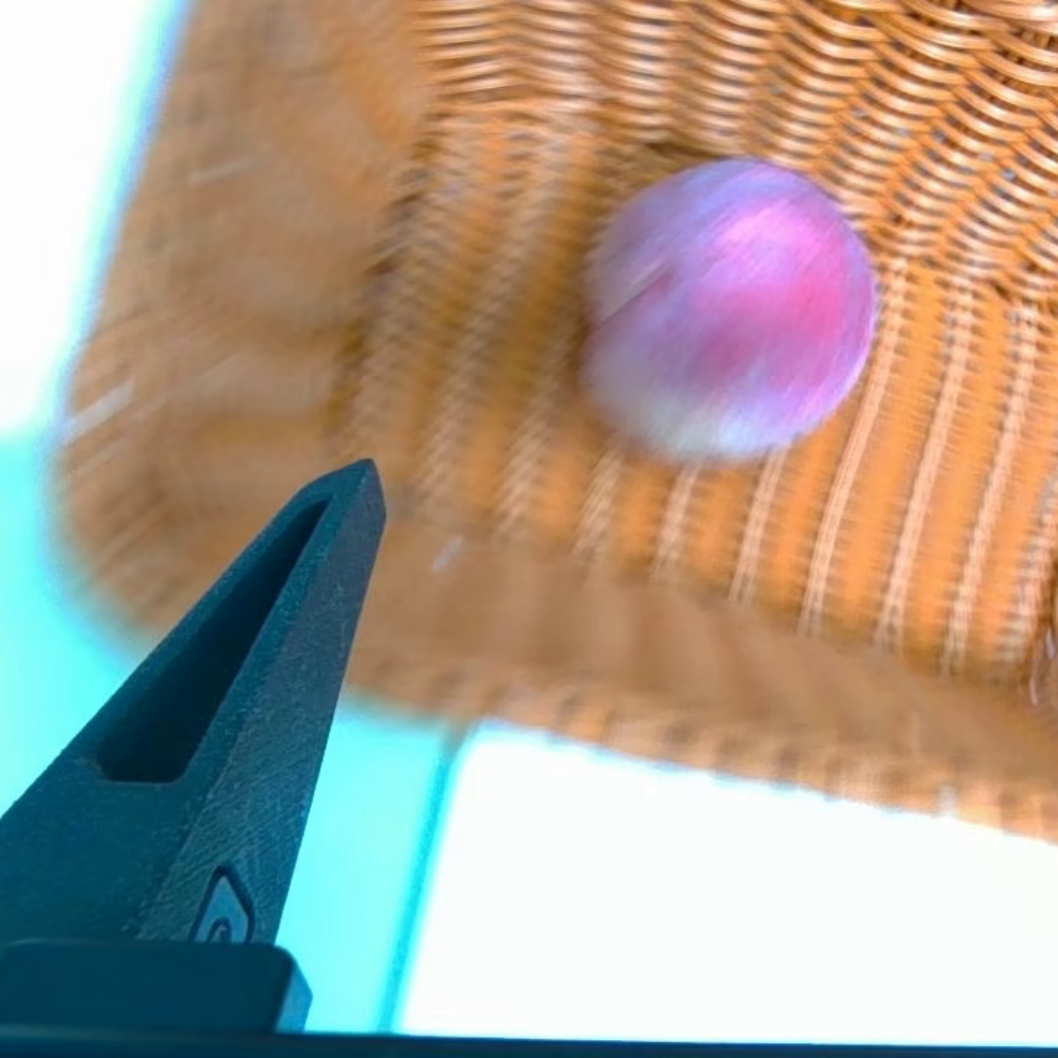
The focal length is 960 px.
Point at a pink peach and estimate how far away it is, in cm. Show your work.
Pixel: (729, 306)
Endpoints: (724, 463), (736, 157)
Size in pixels = sqrt((736 - 724)^2 + (463 - 157)^2) = 306 px
Physical size ≈ 7.4 cm
Distance from the camera = focal length * physical size / size in pixels = 960 * 7.4 / 306 = 23.2 cm
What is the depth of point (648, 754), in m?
0.199
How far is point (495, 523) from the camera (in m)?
0.277
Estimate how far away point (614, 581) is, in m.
0.276
